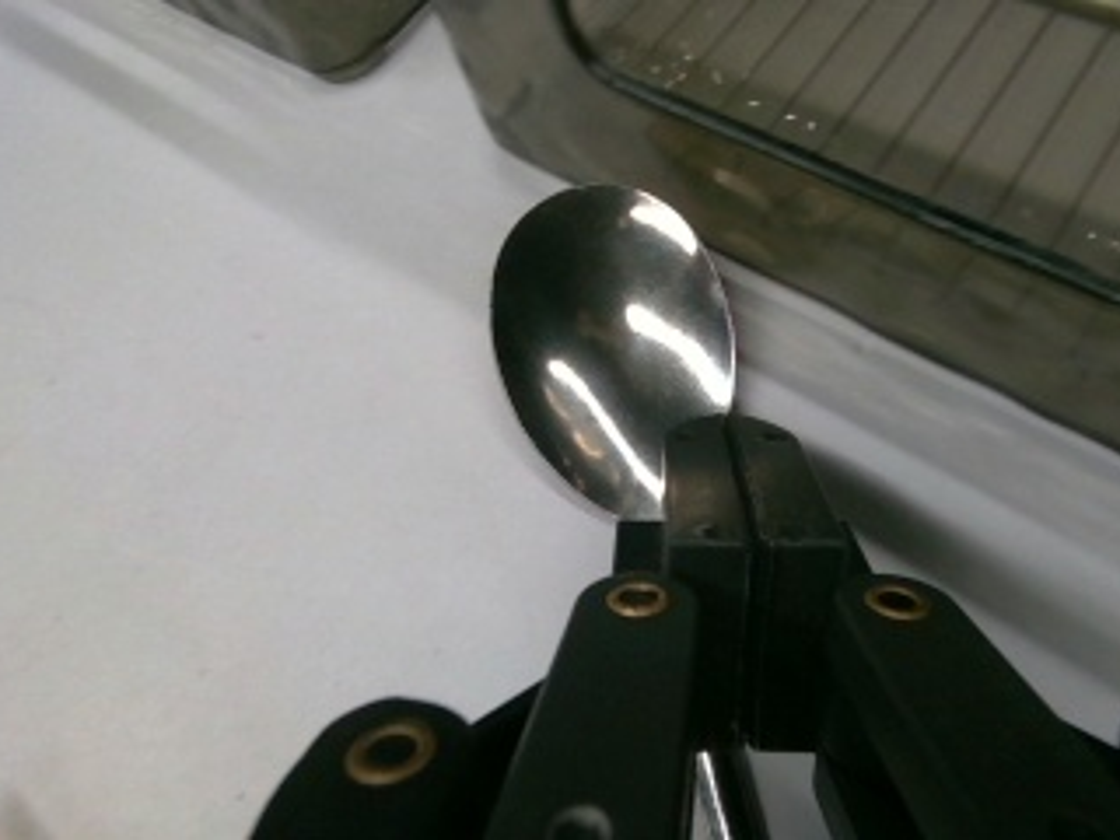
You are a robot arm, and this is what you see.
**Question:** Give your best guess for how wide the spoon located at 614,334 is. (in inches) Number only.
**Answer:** 1.3

